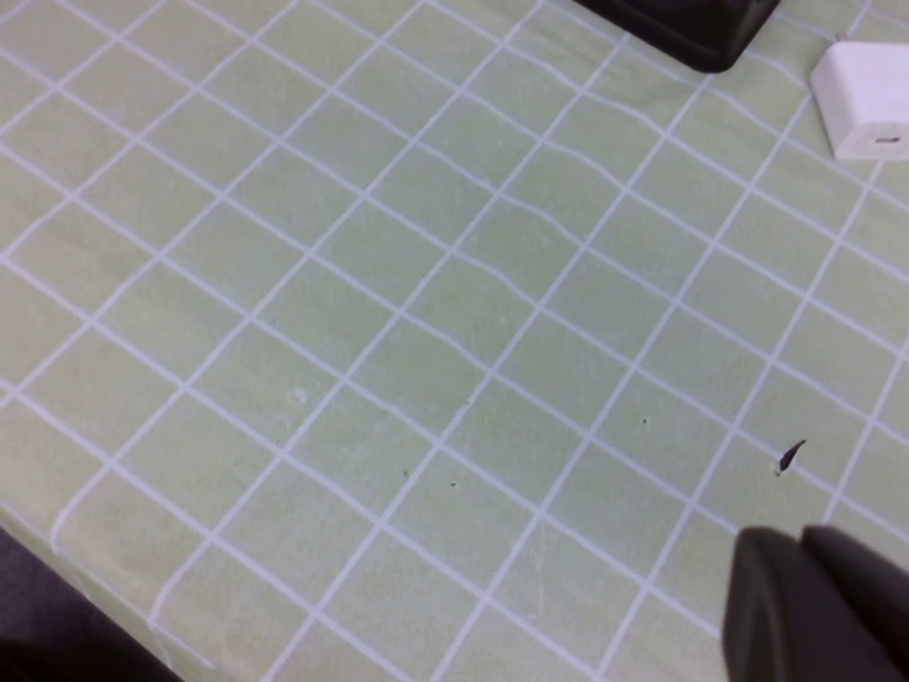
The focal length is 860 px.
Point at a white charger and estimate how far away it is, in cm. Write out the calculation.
Pixel: (859, 78)
Endpoints: (859, 41), (859, 158)
Span in the image = 158 - 41 = 117 px
True span ~ 6.0 cm
Depth = focal length * true span / span in the image = 860 * 6.0 / 117 = 44.1 cm
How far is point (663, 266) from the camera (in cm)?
40.1
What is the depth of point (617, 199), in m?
0.413
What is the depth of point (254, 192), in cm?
38.8
